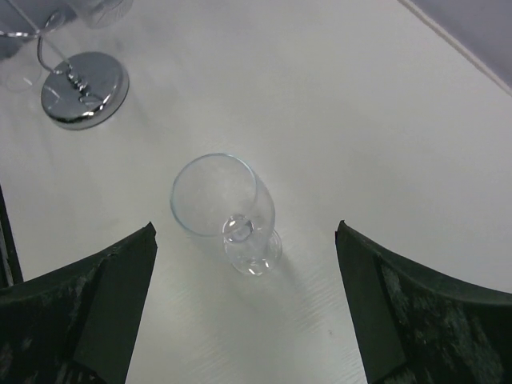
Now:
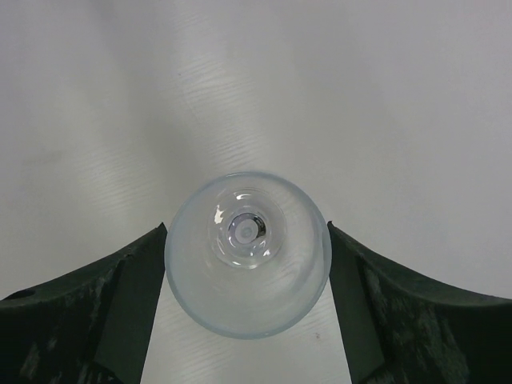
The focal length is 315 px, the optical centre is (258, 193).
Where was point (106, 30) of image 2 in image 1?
[146, 136]
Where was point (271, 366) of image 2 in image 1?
[293, 365]
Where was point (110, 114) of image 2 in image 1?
[151, 187]
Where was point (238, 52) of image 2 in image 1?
[233, 131]
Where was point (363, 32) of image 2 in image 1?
[318, 100]
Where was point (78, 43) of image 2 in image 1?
[129, 148]
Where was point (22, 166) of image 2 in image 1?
[94, 232]
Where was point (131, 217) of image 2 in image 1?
[169, 255]
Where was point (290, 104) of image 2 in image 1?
[274, 156]
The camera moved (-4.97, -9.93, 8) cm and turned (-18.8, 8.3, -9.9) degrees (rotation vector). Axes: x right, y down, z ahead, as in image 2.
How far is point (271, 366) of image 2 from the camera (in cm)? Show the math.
In image 1: (293, 365)
Lens distortion: small
Corrected for the turn = (293, 365) rotated by (18.8, -8.3, 9.9) degrees = (227, 247)
Shift in y = 247 − 366 = -119 px
Pixels from centre = 247 − 193 = 54 px
Depth = (focal length × move down − pixels from centre × move ahead) ÷ shift = (315 × (-9.93) − 54 × 8) ÷ (-119) = (-3127.95 − 432) ÷ (-119) = -3559.95 ÷ (-119) = 29.9 cm
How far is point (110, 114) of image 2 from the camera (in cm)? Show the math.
In image 1: (151, 187)
Lens distortion: small
Corrected for the turn = (151, 187) rotated by (18.8, -8.3, 9.9) degrees = (99, 49)
Shift in y = 49 − 114 = -65 px
Pixels from centre = 49 − 193 = -144 px
Depth = (focal length × move down − pixels from centre × move ahead) ÷ shift = (315 × (-9.93) − (-144) × 8) ÷ (-65) = (-3127.95 − (-1152)) ÷ (-65) = -1975.95 ÷ (-65) = 30.4 cm
